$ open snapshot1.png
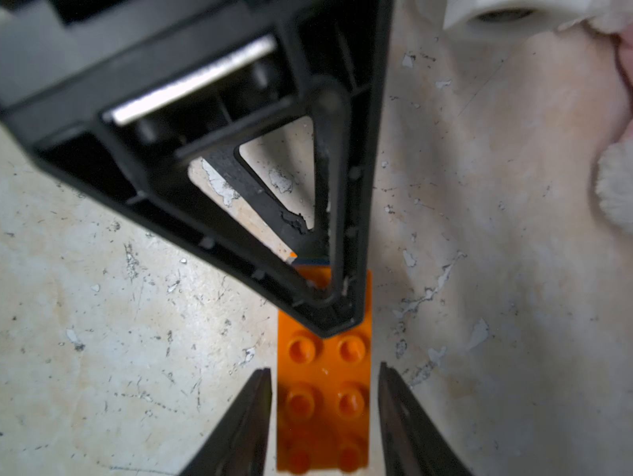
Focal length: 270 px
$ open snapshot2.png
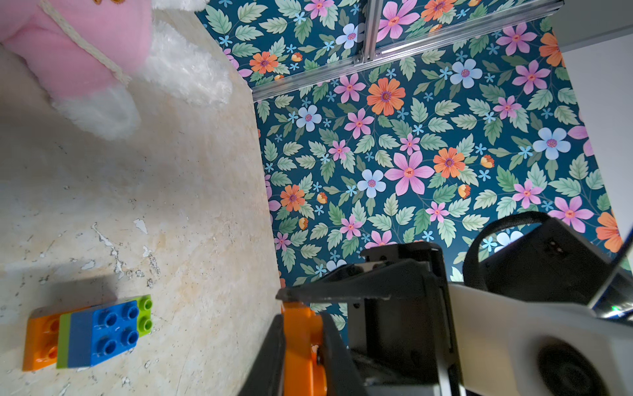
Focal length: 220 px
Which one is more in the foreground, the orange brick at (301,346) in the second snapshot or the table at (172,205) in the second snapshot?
The orange brick.
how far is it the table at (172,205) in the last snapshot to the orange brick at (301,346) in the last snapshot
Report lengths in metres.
~0.300 meters
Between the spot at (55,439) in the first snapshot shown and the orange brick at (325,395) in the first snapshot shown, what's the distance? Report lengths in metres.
Somewhere around 0.175 meters.
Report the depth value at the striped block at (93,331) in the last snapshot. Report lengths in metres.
Depth: 0.144 meters.
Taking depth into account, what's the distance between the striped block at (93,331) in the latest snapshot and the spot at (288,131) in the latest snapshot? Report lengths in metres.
Approximately 0.731 meters.
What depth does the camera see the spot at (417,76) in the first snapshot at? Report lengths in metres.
I'd estimate 0.158 meters.
